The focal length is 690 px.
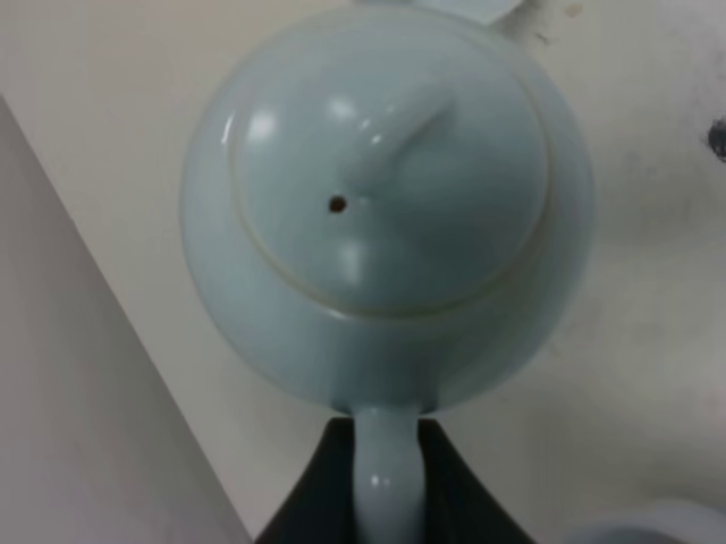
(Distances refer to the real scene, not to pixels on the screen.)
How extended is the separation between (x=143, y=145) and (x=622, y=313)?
0.222 m

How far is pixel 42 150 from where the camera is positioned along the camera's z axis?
0.368 metres

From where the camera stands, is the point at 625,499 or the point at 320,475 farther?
the point at 625,499

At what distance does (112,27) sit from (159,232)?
93mm

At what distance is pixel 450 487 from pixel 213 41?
0.225m

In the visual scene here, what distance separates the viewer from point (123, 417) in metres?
0.367

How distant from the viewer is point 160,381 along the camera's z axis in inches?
13.79

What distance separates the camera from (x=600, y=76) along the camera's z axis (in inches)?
7.16

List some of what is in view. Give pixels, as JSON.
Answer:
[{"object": "teapot", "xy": [386, 193]}]

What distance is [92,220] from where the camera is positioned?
1.160 feet

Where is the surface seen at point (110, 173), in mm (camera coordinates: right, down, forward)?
(-125, -50, 335)

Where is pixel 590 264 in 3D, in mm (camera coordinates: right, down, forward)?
(62, -3, 195)

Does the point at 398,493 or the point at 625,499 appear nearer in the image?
the point at 398,493

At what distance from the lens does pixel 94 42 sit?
0.319 m

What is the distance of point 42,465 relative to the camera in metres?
0.341

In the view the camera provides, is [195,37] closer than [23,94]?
Yes

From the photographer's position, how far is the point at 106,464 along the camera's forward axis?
357 mm

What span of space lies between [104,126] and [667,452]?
0.276 meters
